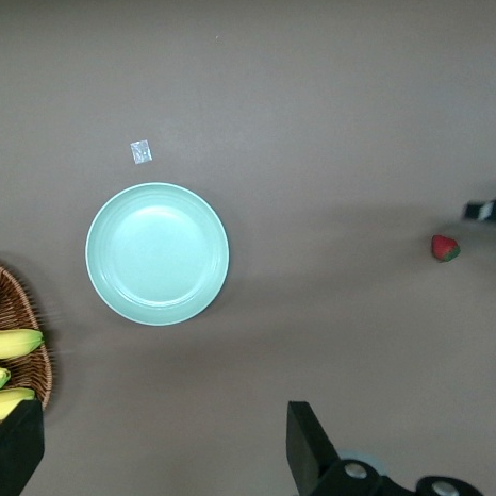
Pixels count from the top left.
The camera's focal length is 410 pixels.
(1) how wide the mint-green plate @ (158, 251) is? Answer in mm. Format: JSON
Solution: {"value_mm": 195}
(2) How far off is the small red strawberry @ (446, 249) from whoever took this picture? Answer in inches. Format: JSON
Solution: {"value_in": 21.9}
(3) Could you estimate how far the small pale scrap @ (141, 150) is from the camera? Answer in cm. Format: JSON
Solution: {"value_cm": 57.5}
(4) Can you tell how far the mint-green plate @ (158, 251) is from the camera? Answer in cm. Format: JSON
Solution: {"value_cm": 58.4}
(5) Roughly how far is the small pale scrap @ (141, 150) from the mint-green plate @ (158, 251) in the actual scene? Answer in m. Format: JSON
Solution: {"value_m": 0.143}
